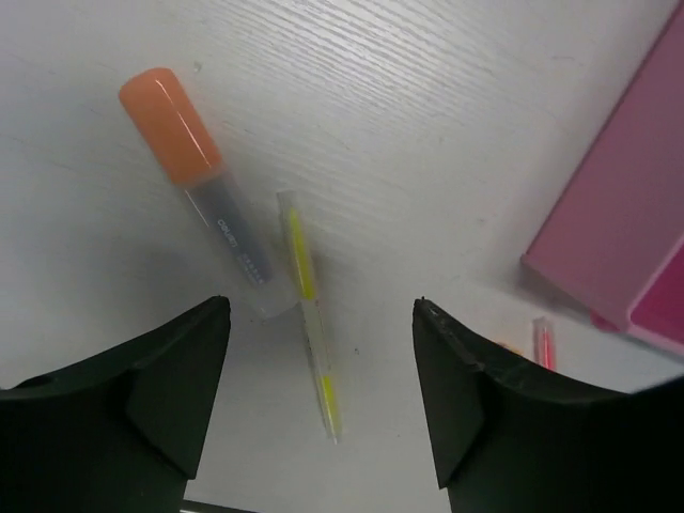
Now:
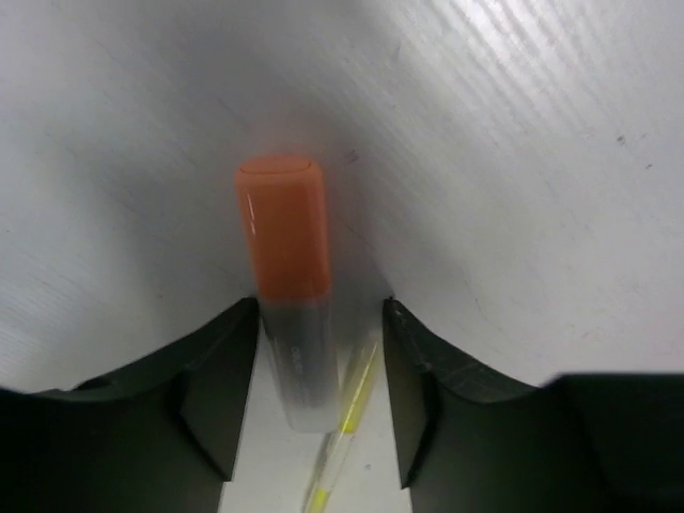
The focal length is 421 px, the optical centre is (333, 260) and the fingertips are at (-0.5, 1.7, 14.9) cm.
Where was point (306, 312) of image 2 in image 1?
[212, 182]
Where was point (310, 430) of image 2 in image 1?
[274, 307]
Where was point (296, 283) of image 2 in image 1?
[194, 159]
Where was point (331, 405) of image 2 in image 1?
[281, 275]
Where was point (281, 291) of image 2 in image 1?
[184, 171]
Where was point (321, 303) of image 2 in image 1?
[222, 172]
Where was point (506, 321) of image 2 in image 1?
[366, 144]
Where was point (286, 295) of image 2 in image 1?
[190, 173]
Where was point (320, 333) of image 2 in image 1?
[234, 201]
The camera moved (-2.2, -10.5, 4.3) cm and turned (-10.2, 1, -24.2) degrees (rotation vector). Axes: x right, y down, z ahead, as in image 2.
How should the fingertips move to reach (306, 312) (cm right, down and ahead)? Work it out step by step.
Match in image 1: (212, 182)
Lens distortion: small
Without the rotation = (212, 182) rotated by (10.2, -1, 24.2) degrees = (258, 54)
Disparity in y = 54 - 312 = -258 px
Pixels from centre = 54 - 260 = -206 px
Depth = (focal length · move down - pixels from centre · move ahead) / disparity = (421 · (-10.5) - (-206) · 4.3) / (-258) = (-4420.5 - (-885.8)) / (-258) = -3534.7 / (-258) = 13.7 cm
Right of the camera = (x - centre x) · depth / focal length = (306 - 333) · 13.7 / 421 = -0.9 cm
Down from the camera = (y - centre y) · depth / focal length = (312 - 260) · 13.7 / 421 = 1.7 cm
From the fingertips = (right, down, depth) - fingertips = (-0.9, 1.7, 13.7) - (-0.5, 1.7, 14.9) = (-0.4, 0.0, -1.2) cm
Between the fingers? yes
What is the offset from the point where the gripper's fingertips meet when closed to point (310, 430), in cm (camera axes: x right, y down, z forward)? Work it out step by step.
Match in image 1: (274, 307)
Lens distortion: small
Without the rotation = (274, 307) rotated by (10.2, -1, 24.2) degrees = (268, 204)
Disparity in y = 204 - 430 = -226 px
Pixels from centre = 204 - 260 = -56 px
Depth = (focal length · move down - pixels from centre · move ahead) / disparity = (421 · (-10.5) - (-56) · 4.3) / (-226) = (-4420.5 - (-240.8)) / (-226) = -4179.7 / (-226) = 18.5 cm
Right of the camera = (x - centre x) · depth / focal length = (310 - 333) · 18.5 / 421 = -1.0 cm
Down from the camera = (y - centre y) · depth / focal length = (430 - 260) · 18.5 / 421 = 7.5 cm
From the fingertips = (right, down, depth) - fingertips = (-1.0, 7.5, 18.5) - (-0.5, 1.7, 14.9) = (-0.5, 5.8, 3.6) cm
Between the fingers? no
